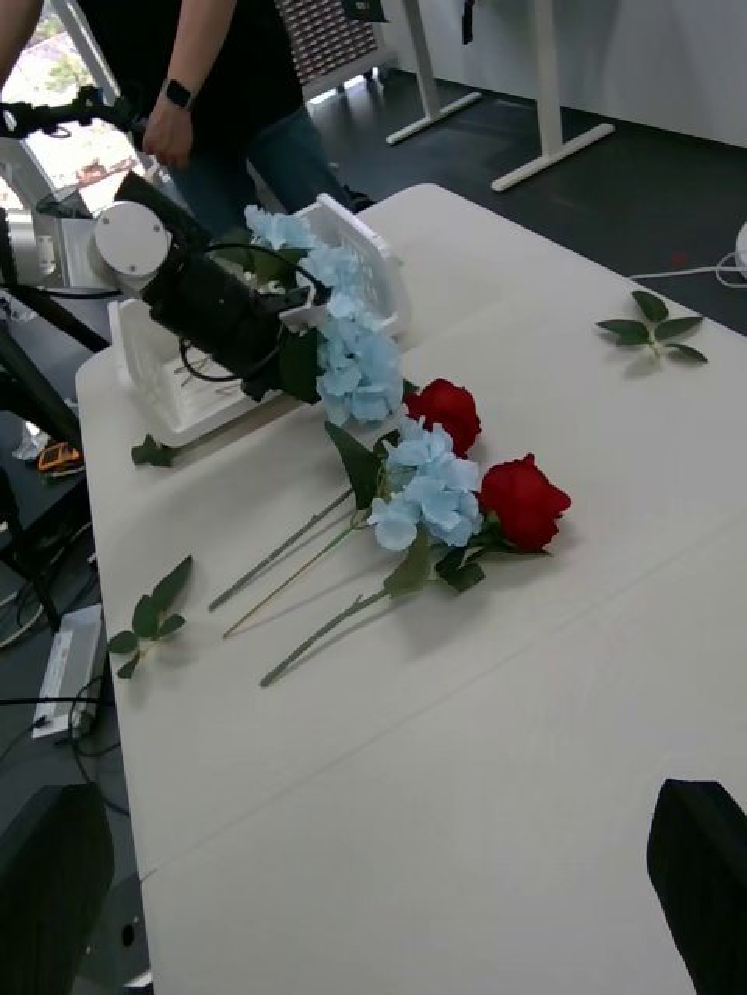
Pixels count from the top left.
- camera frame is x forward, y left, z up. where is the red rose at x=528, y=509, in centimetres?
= 51.0, -13.5, -0.8
